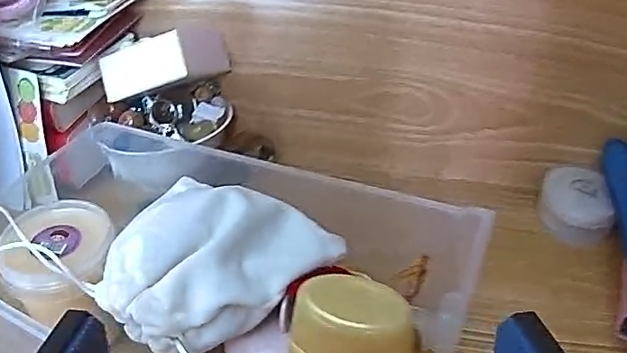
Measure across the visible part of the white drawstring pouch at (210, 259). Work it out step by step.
Real span: about 7.4 cm
Endpoints: (160, 196), (261, 322)
Span in pixels = sqrt((261 - 160)^2 + (322 - 196)^2) = 161 px
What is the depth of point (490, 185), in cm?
42.7
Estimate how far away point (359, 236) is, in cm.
30.9
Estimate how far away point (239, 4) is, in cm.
41.3
